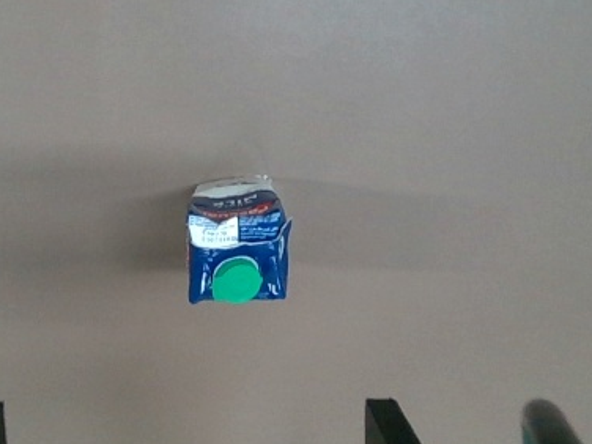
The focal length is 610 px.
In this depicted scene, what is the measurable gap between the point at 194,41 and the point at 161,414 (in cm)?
39.8

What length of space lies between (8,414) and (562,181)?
63.2 cm

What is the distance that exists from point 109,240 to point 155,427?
0.217 metres

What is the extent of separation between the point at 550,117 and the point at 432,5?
6.24 inches

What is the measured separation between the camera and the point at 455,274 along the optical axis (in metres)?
0.646

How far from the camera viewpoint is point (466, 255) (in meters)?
0.642

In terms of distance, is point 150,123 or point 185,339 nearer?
point 150,123

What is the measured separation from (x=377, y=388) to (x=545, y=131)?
312 millimetres

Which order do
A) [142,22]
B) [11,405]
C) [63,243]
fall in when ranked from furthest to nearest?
[11,405]
[63,243]
[142,22]

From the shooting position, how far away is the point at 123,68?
1.868ft

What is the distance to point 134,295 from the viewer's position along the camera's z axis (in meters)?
0.627

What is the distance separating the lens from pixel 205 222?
0.415m

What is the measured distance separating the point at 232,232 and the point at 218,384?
0.975 ft

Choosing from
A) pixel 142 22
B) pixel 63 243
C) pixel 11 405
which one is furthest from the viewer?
pixel 11 405

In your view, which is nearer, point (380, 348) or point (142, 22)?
point (142, 22)

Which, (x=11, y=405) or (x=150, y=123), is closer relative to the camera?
(x=150, y=123)

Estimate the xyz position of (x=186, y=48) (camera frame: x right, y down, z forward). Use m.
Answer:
(-0.105, -0.167, 0.569)

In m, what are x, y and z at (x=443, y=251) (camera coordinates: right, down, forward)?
(0.147, 0.029, 0.639)

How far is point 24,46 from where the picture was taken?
557 mm

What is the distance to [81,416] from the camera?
2.159ft

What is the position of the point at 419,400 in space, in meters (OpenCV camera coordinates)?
(0.130, 0.190, 0.679)

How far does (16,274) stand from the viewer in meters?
0.613

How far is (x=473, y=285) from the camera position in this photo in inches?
25.60
